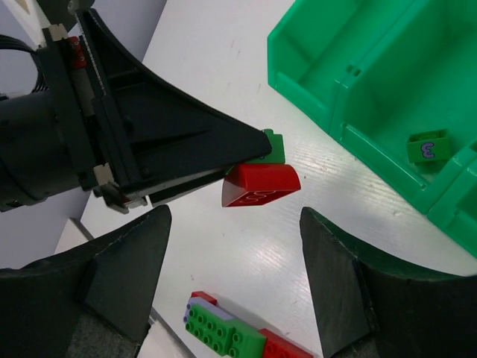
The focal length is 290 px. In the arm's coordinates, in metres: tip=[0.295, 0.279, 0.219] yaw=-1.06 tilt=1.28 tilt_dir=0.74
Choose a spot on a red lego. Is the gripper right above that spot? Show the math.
Red lego: pixel (252, 184)
Spot straight below the gripper: (359, 245)
Offset right in the picture: about 0.005 m, ignoring height (the point only appears left of the landing spot because of the viewpoint)
Offset up in the picture: about 0.017 m
Picture right, in the arm's axes = (cos(yaw), sin(yaw)) = (cos(-1.06), sin(-1.06)) = (0.489, -0.872)
Picture up, in the arm's axes = (-sin(yaw), cos(yaw)) = (0.872, 0.489)
Move = offset right * picture right + offset up * picture up = 0.005 * (0.489, -0.872) + 0.017 * (0.872, 0.489) = (0.017, 0.004) m
Target = tip + move = (0.295, 0.279) + (0.017, 0.004) = (0.312, 0.283) m
Length of the move = sqrt(0.017^2 + 0.004^2) = 0.017 m
Lined up (within 0.02 m)? 0.017 < 0.02, so yes
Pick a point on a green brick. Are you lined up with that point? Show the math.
Green brick: pixel (428, 147)
Spot straight below the gripper: (359, 245)
Offset right in the picture: about 0.078 m
Offset up in the picture: about 0.074 m
Picture right, in the arm's axes = (cos(yaw), sin(yaw)) = (cos(-1.06), sin(-1.06)) = (0.489, -0.872)
Picture up, in the arm's axes = (-sin(yaw), cos(yaw)) = (0.872, 0.489)
Move = offset right * picture right + offset up * picture up = 0.078 * (0.489, -0.872) + 0.074 * (0.872, 0.489) = (0.103, -0.032) m
Target = tip + move = (0.295, 0.279) + (0.103, -0.032) = (0.398, 0.247) m
Length of the move = sqrt(0.103^2 + (-0.032)^2) = 0.108 m
Lined up (within 0.02 m)? 0.108 >= 0.02, so no
